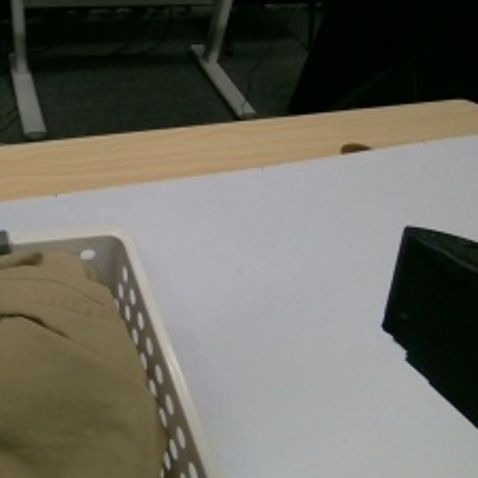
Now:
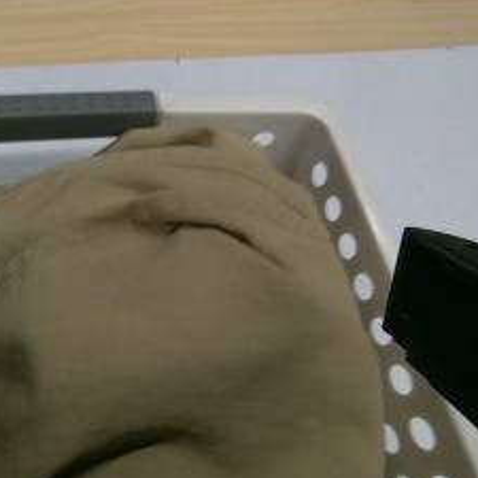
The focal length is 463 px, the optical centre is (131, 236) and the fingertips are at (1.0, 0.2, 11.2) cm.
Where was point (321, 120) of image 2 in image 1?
[120, 238]
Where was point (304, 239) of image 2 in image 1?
[95, 318]
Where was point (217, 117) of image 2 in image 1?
[51, 243]
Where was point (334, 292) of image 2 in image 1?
[113, 349]
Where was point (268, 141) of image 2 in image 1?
[91, 255]
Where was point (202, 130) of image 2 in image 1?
[36, 254]
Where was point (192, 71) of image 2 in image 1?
[66, 202]
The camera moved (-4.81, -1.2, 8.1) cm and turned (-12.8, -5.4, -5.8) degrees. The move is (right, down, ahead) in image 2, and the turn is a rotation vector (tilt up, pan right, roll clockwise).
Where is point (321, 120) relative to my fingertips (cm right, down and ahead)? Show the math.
In image 1: (120, 238)
Lens distortion: small
With the camera's turn undone = (120, 238) rotated by (12.8, 5.4, 5.8) degrees = (169, 134)
Parallax in x = 169 - 321 = -152 px
Pixels from centre = 169 - 131 = 38 px
Depth = (focal length · move right - pixels from centre · move ahead) / parallax = (463 · (-4.81) - 38 · 8.1) / (-152) = (-2227.03 - 307.8) / (-152) = -2534.83 / (-152) = 16.7 cm
Right of the camera = (x - centre x) · depth / focal length = (321 - 131) · 16.7 / 463 = 6.9 cm
Down from the camera = (y - centre y) · depth / focal length = (120 - 236) · 16.7 / 463 = -4.2 cm
From the fingertips = (right, down, depth) - fingertips = (6.9, -4.2, 16.7) - (1.0, 0.2, 11.2) = (5.9, -4.4, 5.5) cm
Would the fingertips close on that exact spot? no
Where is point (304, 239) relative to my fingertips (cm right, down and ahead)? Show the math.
In image 1: (95, 318)
Lens distortion: small
With the camera's turn undone = (95, 318) rotated by (12.8, 5.4, 5.8) degrees = (136, 212)
Parallax in x = 136 - 304 = -168 px
Pixels from centre = 136 - 131 = 5 px
Depth = (focal length · move right - pixels from centre · move ahead) / parallax = (463 · (-4.81) - 5 · 8.1) / (-168) = (-2227.03 - 40.5) / (-168) = -2267.53 / (-168) = 13.5 cm
Right of the camera = (x - centre x) · depth / focal length = (304 - 131) · 13.5 / 463 = 5.0 cm
Down from the camera = (y - centre y) · depth / focal length = (239 - 236) · 13.5 / 463 = 0.1 cm
From the fingertips = (right, down, depth) - fingertips = (5.0, 0.1, 13.5) - (1.0, 0.2, 11.2) = (4.0, -0.1, 2.3) cm
Would the fingertips close on that exact spot? no
